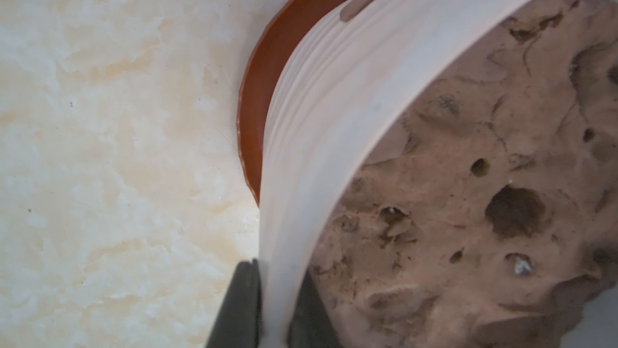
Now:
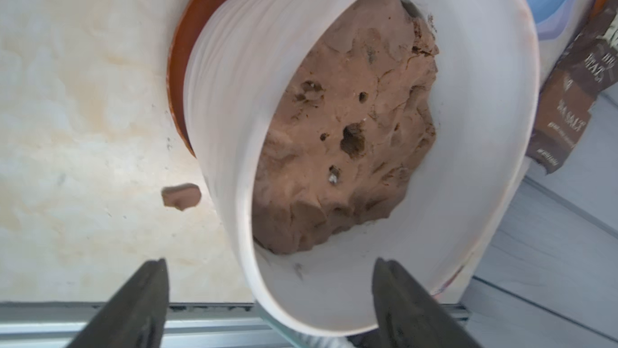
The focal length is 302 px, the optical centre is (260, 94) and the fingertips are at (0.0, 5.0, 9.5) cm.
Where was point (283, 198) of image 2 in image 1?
[457, 342]
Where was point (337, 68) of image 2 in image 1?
[405, 182]
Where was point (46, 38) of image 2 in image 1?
[168, 225]
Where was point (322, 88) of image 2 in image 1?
[404, 213]
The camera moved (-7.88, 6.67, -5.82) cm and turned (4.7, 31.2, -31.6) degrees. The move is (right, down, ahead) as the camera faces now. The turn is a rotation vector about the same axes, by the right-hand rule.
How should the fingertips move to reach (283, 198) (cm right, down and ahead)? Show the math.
Match in image 1: (457, 342)
Lens distortion: small
Without the rotation = (457, 342) rotated by (-4.7, -31.2, 31.6) degrees = (126, 391)
Parallax in y = 391 - 198 = 193 px
Pixels from centre = 391 - 94 = 297 px
Depth = (focal length * move down - pixels from centre * move ahead) / parallax = (302 * 6.67 - 297 * (-5.82)) / 193 = (2014.34 - (-1728.54)) / 193 = 3742.88 / 193 = 19.4 cm
Right of the camera: about 1.5 cm
Down from the camera: about 6.3 cm
Offset = (right, down, depth) - fingertips = (1.5, 6.3, 19.4) - (0.0, 5.0, 9.5) = (1.5, 1.3, 9.9) cm
Between the fingers? no
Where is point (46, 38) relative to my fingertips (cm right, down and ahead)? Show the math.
Match in image 1: (168, 225)
Lens distortion: small
Without the rotation = (168, 225) rotated by (-4.7, -31.2, 31.6) degrees = (-197, 164)
Parallax in x = -197 - 46 = -243 px
Pixels from centre = -197 - 260 = -457 px
Depth = (focal length * move right - pixels from centre * move ahead) / parallax = (302 * (-7.88) - (-457) * (-5.82)) / (-243) = (-2379.76 - 2659.74) / (-243) = -5039.5 / (-243) = 20.7 cm
Right of the camera: about -14.7 cm
Down from the camera: about -3.6 cm
Offset = (right, down, depth) - fingertips = (-14.7, -3.6, 20.7) - (0.0, 5.0, 9.5) = (-14.7, -8.6, 11.2) cm
Between the fingers? no
